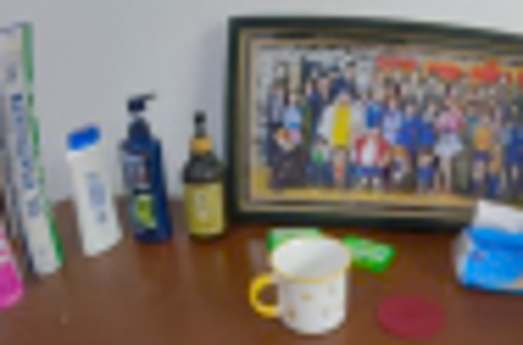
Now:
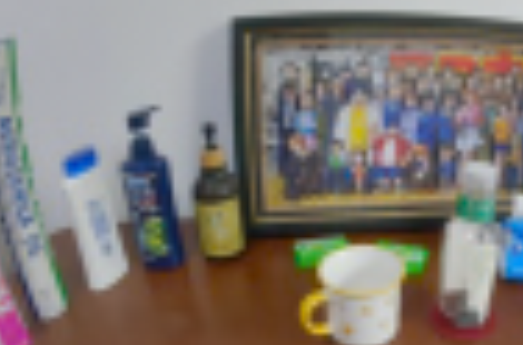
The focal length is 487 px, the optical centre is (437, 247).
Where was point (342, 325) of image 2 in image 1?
[287, 308]
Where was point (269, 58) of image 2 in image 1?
[263, 56]
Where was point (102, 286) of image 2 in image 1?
[95, 251]
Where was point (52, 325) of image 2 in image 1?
[46, 280]
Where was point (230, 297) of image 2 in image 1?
[203, 273]
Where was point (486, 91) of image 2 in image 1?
[470, 100]
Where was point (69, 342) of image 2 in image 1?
[60, 296]
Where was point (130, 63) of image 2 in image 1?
[141, 51]
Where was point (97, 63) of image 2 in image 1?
[112, 49]
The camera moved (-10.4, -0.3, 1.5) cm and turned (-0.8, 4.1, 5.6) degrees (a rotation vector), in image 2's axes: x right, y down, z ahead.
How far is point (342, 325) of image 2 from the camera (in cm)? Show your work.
In image 1: (287, 308)
Lens distortion: too large to triangulate
Estimated depth ≈ 53.3 cm
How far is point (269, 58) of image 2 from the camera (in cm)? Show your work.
In image 1: (263, 56)
Lens distortion: too large to triangulate
Estimated depth ≈ 64.9 cm
